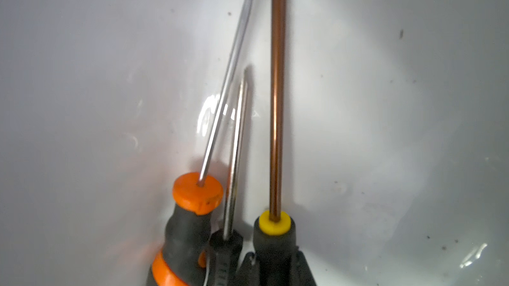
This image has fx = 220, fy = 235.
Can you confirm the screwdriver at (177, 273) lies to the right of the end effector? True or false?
False
